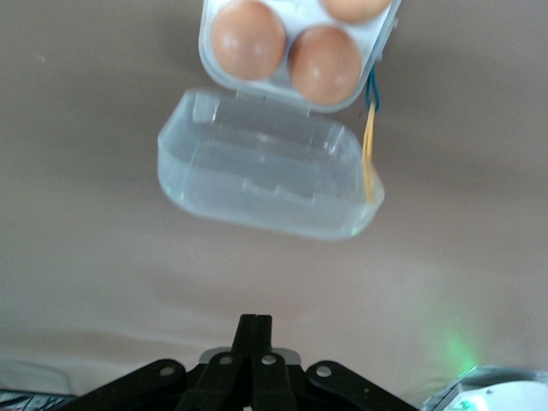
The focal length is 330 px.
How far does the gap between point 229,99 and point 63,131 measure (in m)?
0.134

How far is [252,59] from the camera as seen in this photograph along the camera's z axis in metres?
0.174

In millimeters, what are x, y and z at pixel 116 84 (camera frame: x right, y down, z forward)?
(-112, -87, 230)

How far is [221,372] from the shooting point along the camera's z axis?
11.0 centimetres

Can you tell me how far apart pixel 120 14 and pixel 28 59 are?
7.2cm

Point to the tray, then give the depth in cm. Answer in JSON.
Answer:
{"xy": [286, 82], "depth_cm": 20.1}

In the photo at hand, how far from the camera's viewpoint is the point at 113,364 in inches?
19.85

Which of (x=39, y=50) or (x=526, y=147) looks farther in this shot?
(x=526, y=147)

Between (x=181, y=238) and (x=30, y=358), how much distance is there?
36.2cm

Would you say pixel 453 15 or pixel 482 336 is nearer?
pixel 453 15

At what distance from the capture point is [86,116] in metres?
0.244

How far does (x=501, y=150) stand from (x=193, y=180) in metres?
0.252

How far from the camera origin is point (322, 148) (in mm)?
251

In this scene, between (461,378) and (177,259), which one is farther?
(461,378)

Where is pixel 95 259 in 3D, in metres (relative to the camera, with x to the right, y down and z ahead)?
(-0.191, 0.053, 0.348)

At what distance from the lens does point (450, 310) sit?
423 mm

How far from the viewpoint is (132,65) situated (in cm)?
22.2

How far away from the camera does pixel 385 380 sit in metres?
0.558

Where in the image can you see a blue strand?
(368, 92)
